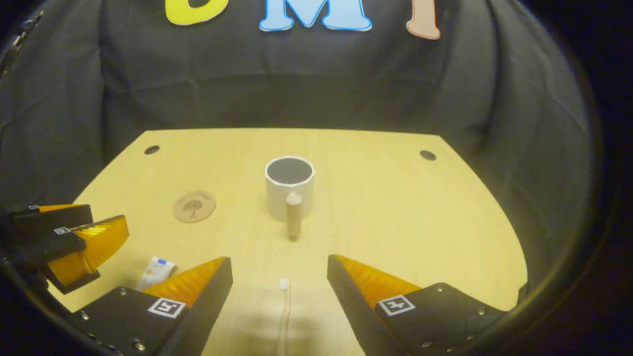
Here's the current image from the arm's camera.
Prompt: Looking at this photo, is the surface at x=373, y=16 farther from the camera than the cup seen at x=288, y=186?
Response: Yes

Prompt: Depth estimate for the surface at x=393, y=82, please. Roughly is fine.
Response: 59 centimeters

Prompt: Which is further off, the surface at x=390, y=65 or the surface at x=308, y=226?
Response: The surface at x=390, y=65

Prompt: For my depth test, please say which of the surface at x=145, y=166 and the surface at x=345, y=119 is the farther object.
Response: The surface at x=345, y=119

